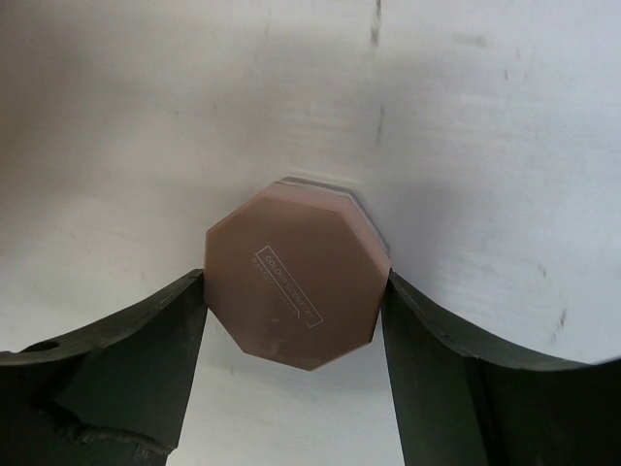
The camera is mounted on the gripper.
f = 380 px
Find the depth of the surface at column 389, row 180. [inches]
Looks like 5.6 in.

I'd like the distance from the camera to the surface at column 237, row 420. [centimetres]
About 18.8 cm.

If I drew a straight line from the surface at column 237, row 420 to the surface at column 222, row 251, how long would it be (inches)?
Close to 4.0 in.

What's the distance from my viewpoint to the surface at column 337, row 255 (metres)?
That's 0.126 m.

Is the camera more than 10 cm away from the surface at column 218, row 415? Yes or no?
yes

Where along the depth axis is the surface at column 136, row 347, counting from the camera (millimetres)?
Roughly 87 mm from the viewpoint.

